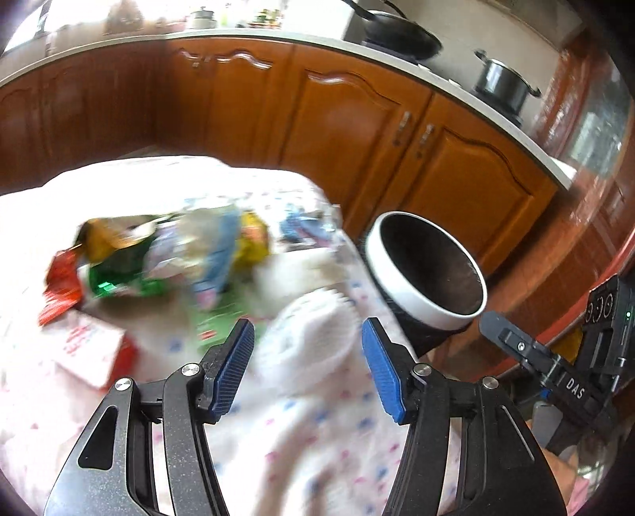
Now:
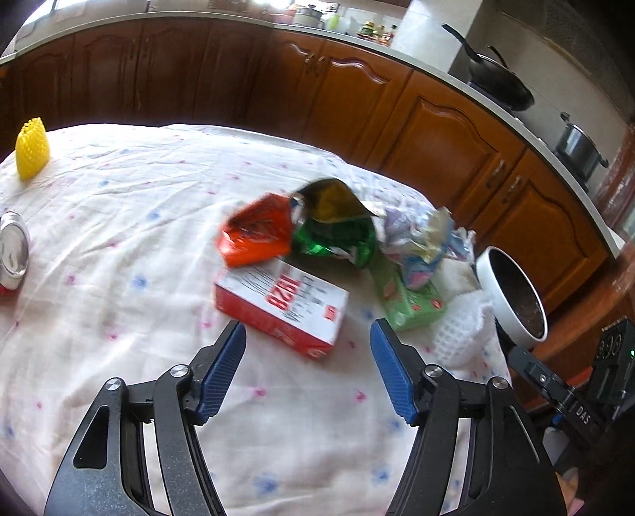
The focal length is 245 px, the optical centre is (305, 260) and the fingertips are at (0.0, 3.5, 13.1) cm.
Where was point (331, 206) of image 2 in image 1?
[100, 247]
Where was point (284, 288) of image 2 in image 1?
[74, 338]
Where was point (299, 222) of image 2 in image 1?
[86, 269]
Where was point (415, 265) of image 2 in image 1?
[193, 285]
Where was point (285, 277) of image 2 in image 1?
[77, 326]
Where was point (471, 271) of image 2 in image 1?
[336, 257]
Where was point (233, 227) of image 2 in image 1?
[49, 287]
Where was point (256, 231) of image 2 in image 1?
[61, 287]
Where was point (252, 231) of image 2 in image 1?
[58, 288]
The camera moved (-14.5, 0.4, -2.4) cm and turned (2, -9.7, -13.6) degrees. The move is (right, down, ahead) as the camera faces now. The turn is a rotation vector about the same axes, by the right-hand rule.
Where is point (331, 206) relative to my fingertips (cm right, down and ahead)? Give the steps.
In image 1: (100, 247)
Lens distortion: too large to triangulate
Depth by eye: about 18.6 cm
Right of the camera = (x - centre x) * depth / focal length = (331 - 305) * 18.6 / 245 = 2.0 cm
Down from the camera = (y - centre y) * depth / focal length = (206 - 260) * 18.6 / 245 = -4.1 cm
From the fingertips = (right, down, depth) - fingertips = (2.0, -4.1, 18.6) - (0.0, 3.5, 13.1) = (2.0, -7.6, 5.5) cm
Between the fingers? no
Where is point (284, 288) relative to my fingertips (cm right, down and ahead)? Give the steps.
In image 1: (74, 338)
Lens distortion: too large to triangulate
Depth by eye: about 16.5 cm
Right of the camera = (x - centre x) * depth / focal length = (284 - 305) * 16.5 / 245 = -1.4 cm
Down from the camera = (y - centre y) * depth / focal length = (288 - 260) * 16.5 / 245 = 1.9 cm
From the fingertips = (right, down, depth) - fingertips = (-1.4, 1.9, 16.5) - (0.0, 3.5, 13.1) = (-1.4, -1.6, 3.4) cm
Between the fingers? no
